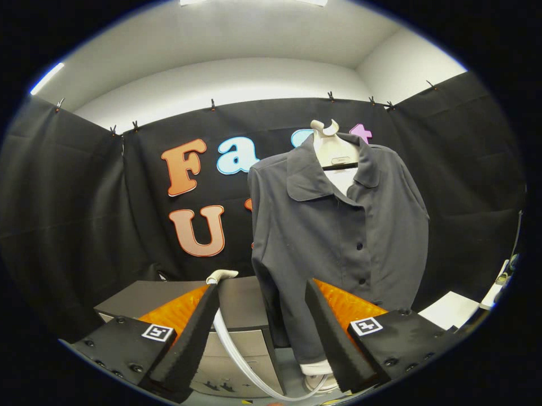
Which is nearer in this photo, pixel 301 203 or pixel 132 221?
pixel 301 203

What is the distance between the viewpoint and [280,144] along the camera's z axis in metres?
1.057

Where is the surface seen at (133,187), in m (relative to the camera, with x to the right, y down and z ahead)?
(-0.904, -0.130, 0.976)

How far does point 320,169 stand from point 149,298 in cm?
67.9

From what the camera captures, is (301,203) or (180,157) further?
(180,157)

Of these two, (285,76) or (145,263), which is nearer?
(145,263)

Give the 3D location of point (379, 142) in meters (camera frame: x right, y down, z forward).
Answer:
(0.780, -0.498, 1.095)

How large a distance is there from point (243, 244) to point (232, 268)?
7.63 inches

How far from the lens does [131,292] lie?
1.461 ft

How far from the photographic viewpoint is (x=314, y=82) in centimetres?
114.8

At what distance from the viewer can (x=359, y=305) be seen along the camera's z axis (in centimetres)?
9.1

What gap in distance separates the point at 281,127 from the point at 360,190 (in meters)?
0.852

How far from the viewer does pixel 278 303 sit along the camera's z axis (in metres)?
0.355

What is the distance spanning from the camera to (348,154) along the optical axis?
414mm

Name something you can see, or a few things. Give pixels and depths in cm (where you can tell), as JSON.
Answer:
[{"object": "small square black-and-white marker", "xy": [158, 332], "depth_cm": 5.3}, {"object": "dark grey shirt", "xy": [335, 237], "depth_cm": 37.8}, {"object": "white hose", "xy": [242, 361]}, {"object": "dark cabinet", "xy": [239, 316], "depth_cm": 35.8}, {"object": "pale mannequin form", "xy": [332, 148], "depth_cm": 42.1}]

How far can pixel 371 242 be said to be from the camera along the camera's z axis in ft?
1.243

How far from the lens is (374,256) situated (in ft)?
1.220

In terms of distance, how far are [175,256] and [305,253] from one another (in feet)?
3.380
